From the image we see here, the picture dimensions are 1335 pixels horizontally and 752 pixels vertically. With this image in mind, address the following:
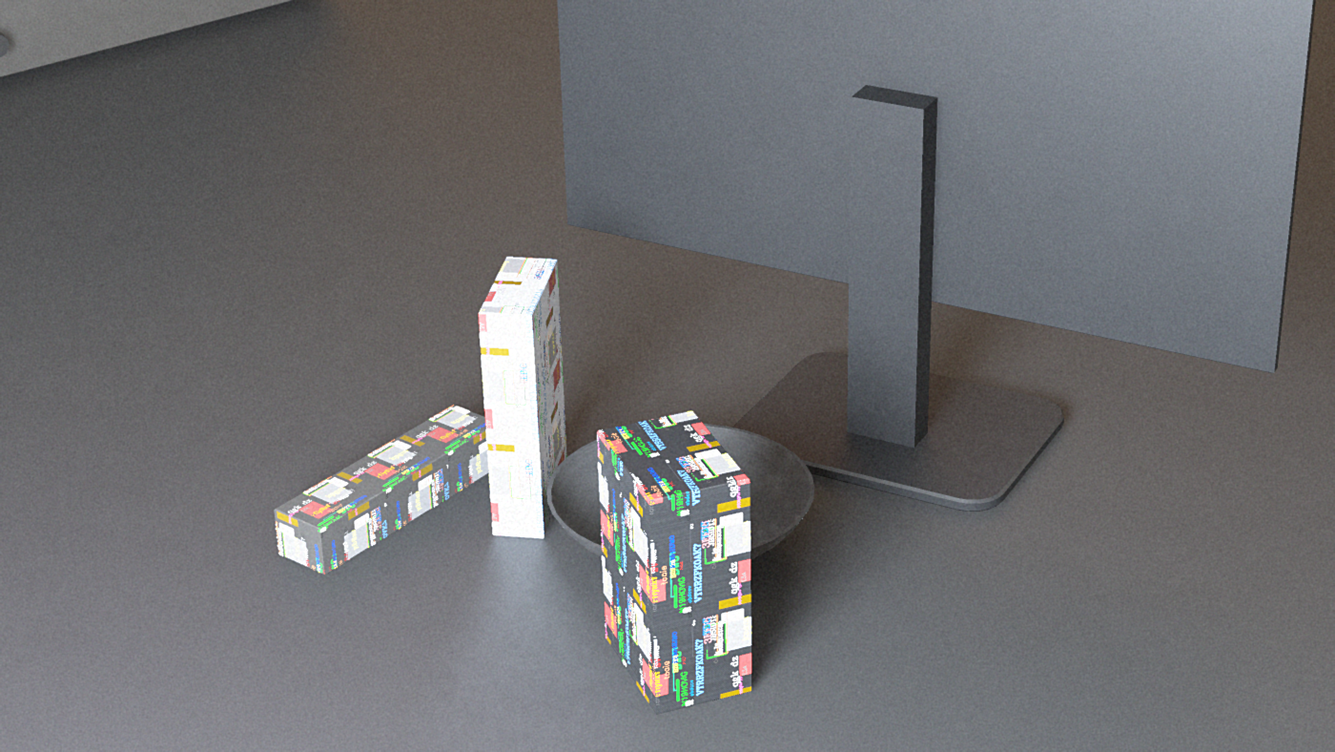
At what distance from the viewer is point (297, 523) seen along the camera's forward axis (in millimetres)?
1745

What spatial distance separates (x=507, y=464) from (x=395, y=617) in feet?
0.45

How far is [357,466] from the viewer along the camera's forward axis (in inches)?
71.07

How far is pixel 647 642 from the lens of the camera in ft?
5.19

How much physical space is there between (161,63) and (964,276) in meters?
1.13

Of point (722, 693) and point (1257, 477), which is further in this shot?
point (1257, 477)

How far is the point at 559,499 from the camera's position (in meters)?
1.77

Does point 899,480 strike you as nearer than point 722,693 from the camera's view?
No

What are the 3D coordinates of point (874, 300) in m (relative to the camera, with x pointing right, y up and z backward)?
(0.151, 0.055, -1.826)

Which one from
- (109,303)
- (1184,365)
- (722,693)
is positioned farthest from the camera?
(109,303)

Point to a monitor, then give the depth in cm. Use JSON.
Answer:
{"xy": [952, 190], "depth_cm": 178.6}

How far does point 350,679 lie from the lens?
1637 mm

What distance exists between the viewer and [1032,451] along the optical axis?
1.86 meters

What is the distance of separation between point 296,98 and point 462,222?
0.36 m

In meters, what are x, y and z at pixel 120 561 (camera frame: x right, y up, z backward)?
(-0.386, -0.131, -1.771)

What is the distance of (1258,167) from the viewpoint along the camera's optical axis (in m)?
1.67

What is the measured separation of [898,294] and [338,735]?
524 millimetres

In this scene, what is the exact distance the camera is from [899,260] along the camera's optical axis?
5.908 feet
